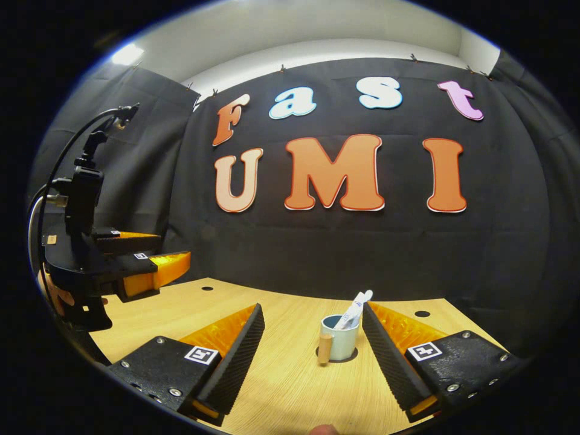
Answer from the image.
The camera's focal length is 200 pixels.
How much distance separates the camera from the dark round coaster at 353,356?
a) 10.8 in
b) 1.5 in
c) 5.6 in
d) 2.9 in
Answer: a) 10.8 in
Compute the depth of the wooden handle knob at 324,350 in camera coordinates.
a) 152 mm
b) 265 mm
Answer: b) 265 mm
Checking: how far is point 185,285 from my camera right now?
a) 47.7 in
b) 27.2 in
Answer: b) 27.2 in
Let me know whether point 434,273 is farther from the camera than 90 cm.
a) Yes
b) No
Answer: b) No
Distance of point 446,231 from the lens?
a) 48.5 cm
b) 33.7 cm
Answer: a) 48.5 cm
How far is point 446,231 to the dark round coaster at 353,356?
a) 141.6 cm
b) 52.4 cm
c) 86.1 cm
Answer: b) 52.4 cm
